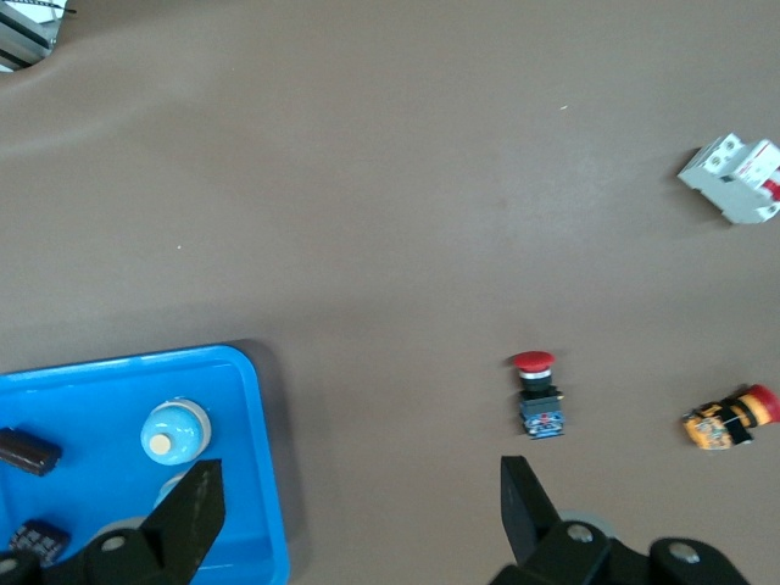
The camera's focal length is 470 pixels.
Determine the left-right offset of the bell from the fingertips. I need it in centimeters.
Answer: left by 19.7
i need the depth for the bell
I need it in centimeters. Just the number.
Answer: 45.2
